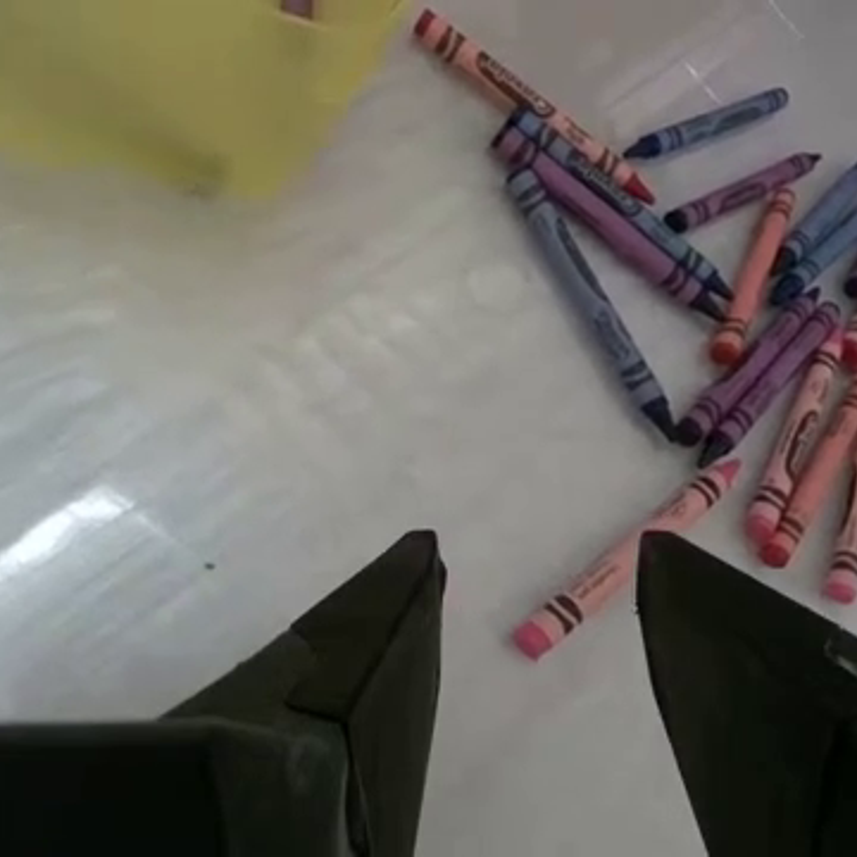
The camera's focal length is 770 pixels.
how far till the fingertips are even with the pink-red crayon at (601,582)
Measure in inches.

3.2 inches

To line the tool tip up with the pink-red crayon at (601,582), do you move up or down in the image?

Down

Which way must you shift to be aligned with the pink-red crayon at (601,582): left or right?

Right

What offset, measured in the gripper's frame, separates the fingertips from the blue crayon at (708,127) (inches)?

3.0 inches to the right / 2.6 inches up / 8.1 inches forward

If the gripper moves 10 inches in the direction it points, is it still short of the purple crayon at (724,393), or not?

No

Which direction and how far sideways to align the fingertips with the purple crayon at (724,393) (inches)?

2.8 inches to the right

